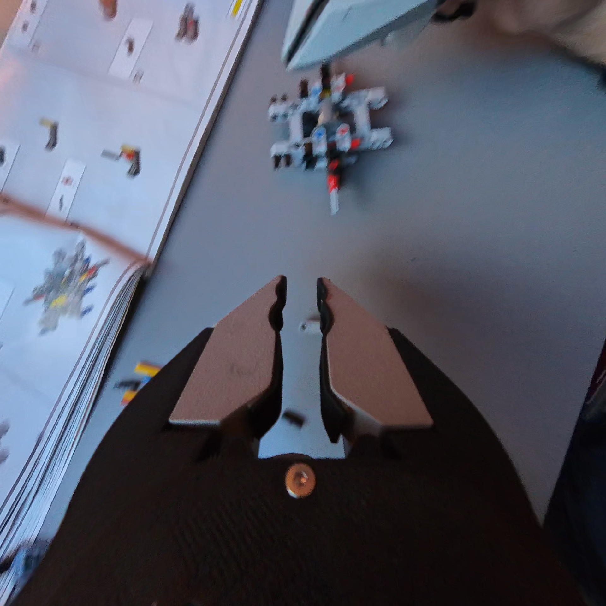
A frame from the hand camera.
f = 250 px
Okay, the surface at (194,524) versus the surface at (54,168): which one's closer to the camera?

The surface at (194,524), by the look of it.

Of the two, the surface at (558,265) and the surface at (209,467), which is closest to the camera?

The surface at (209,467), by the look of it.

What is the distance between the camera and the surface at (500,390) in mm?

I'd estimate 182mm.

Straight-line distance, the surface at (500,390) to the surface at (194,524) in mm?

213mm

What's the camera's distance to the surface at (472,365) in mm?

184mm, roughly.

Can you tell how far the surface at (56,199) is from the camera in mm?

It's 202mm away.

